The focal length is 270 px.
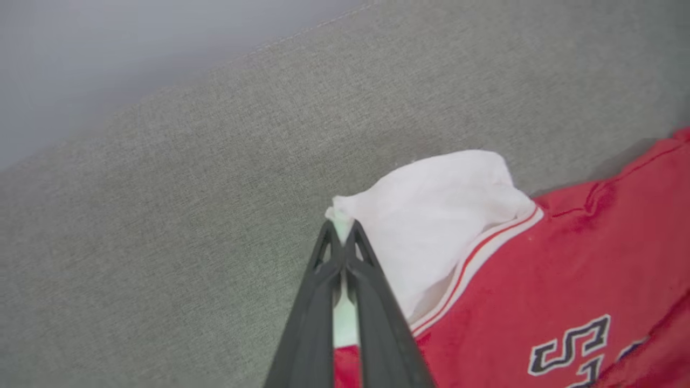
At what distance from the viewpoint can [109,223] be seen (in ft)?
0.592

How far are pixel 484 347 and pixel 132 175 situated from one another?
0.860 ft

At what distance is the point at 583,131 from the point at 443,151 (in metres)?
0.102

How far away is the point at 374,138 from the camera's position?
0.587ft

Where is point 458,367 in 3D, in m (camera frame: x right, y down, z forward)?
(0.070, 0.110, 0.155)

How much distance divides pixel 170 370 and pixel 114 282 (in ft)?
0.233

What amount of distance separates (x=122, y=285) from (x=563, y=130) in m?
0.322

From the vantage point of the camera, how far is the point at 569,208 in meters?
0.171

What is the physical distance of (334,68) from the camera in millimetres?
191

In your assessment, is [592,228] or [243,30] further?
[243,30]

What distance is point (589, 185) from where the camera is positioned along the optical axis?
17.3 centimetres

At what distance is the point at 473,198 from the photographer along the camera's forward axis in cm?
15.2

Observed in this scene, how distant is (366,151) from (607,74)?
7.38 inches

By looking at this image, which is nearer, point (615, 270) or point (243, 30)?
point (615, 270)

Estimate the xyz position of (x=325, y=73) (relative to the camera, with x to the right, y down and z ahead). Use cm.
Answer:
(-1.2, -8.3, 19.1)

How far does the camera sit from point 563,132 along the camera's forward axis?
0.177 metres

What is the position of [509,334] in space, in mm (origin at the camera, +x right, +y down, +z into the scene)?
(103, 93, 159)

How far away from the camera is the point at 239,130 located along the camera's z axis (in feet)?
0.607

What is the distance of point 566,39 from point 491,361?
0.233 meters

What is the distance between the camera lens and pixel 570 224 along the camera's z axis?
17.2 centimetres
